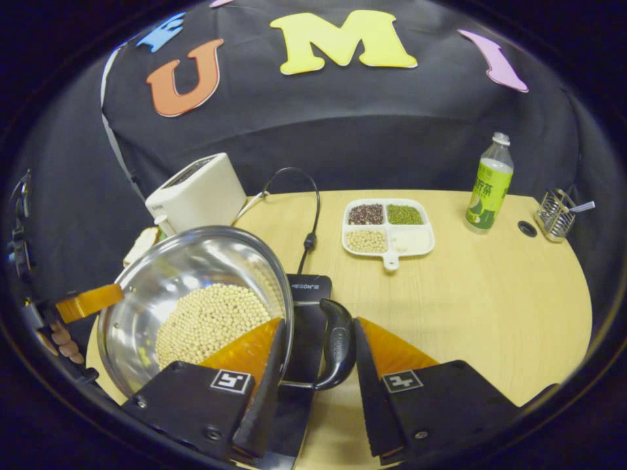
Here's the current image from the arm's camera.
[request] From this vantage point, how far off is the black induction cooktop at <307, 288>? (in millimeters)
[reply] 235 mm
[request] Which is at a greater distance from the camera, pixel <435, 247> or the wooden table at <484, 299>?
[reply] Pixel <435, 247>
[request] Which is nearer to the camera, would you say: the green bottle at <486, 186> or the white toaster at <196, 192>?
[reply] The green bottle
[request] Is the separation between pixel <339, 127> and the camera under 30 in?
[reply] Yes
